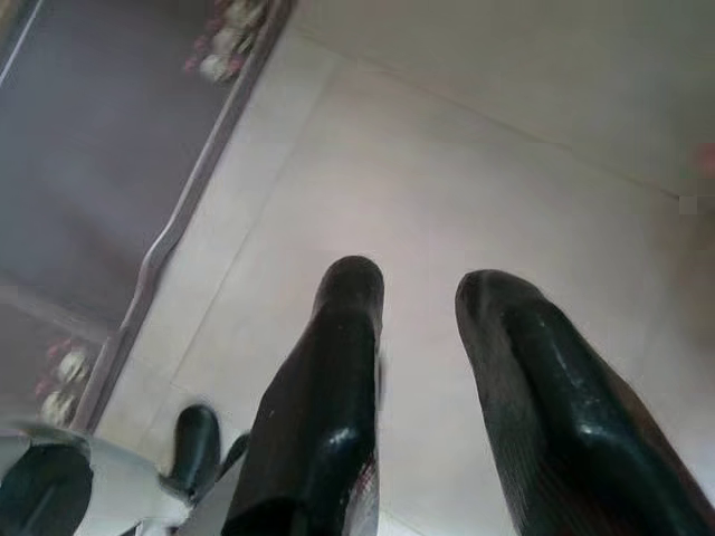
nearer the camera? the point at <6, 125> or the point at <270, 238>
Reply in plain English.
Of the two, the point at <6, 125> and the point at <270, 238>, the one nearest the camera is the point at <270, 238>.

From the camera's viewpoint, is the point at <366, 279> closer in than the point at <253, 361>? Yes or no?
Yes

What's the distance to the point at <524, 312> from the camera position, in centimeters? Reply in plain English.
The point at <524, 312> is at a depth of 7.2 centimeters.

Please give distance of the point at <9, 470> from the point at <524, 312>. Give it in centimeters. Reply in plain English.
The point at <9, 470> and the point at <524, 312> sit about 34.4 centimeters from each other.

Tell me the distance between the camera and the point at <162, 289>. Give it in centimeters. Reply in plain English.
Relative to the camera, the point at <162, 289> sits at a depth of 70.7 centimeters.

